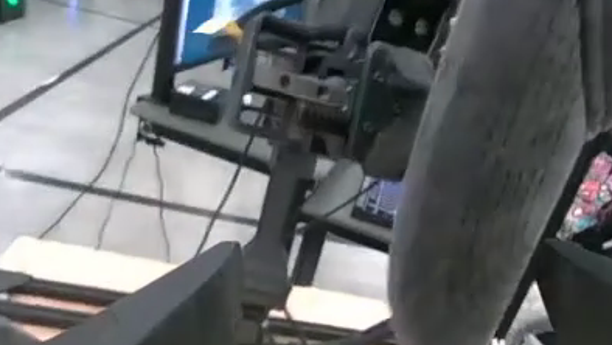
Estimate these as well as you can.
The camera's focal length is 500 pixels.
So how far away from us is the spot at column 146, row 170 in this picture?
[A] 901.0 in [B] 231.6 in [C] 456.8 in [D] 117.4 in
[D] 117.4 in

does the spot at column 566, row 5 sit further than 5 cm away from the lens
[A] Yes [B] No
[A] Yes

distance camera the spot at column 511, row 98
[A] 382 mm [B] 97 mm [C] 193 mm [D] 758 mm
[B] 97 mm

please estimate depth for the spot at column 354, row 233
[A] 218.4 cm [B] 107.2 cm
[B] 107.2 cm

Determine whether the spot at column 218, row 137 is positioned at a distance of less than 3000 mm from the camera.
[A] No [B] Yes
[B] Yes

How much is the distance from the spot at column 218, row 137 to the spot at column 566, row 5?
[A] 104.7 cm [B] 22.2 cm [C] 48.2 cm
[A] 104.7 cm

